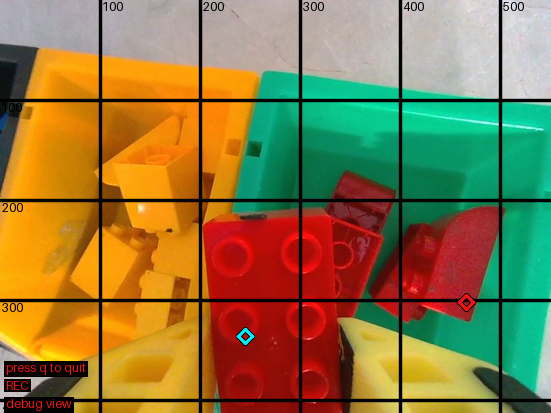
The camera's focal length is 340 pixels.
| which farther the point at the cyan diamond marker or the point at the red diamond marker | point at the red diamond marker |
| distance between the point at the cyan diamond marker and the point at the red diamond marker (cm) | 10.1 |
